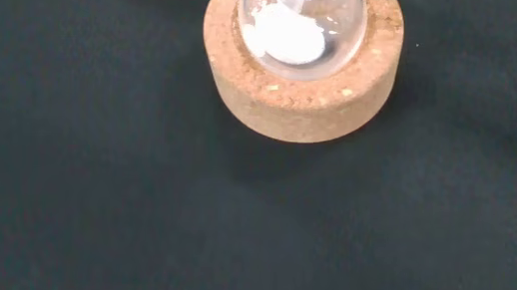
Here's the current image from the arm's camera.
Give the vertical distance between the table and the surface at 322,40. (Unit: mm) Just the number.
34

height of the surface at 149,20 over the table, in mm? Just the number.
0

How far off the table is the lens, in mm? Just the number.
221

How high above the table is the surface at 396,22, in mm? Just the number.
29

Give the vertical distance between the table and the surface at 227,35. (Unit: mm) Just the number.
28

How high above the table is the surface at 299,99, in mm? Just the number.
28

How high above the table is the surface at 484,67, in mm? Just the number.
0

